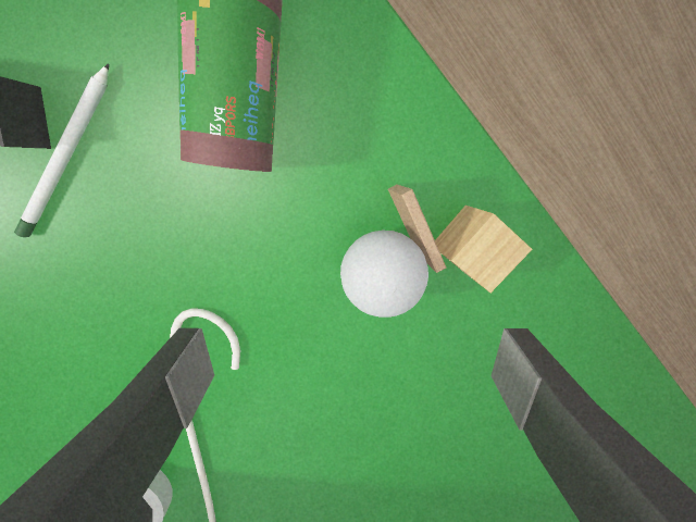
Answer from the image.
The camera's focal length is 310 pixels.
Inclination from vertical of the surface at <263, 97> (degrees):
33
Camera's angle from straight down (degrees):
19
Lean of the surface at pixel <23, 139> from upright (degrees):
0
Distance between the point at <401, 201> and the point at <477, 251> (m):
0.06
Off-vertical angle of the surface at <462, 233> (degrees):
0
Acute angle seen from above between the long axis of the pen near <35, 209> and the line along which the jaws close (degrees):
52
